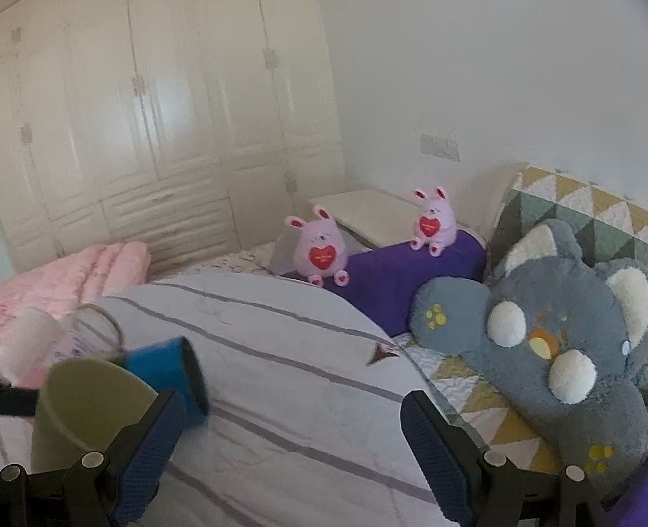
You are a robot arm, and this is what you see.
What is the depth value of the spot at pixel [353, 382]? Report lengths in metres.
Approximately 0.232 metres.
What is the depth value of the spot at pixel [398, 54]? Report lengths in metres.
Approximately 1.250 metres.
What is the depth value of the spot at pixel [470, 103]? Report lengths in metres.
Approximately 0.992 metres.
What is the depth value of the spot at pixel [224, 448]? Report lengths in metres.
Approximately 0.183 metres.
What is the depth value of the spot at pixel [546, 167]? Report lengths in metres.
Approximately 0.776 metres.
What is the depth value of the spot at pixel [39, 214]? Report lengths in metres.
Approximately 1.429 metres.
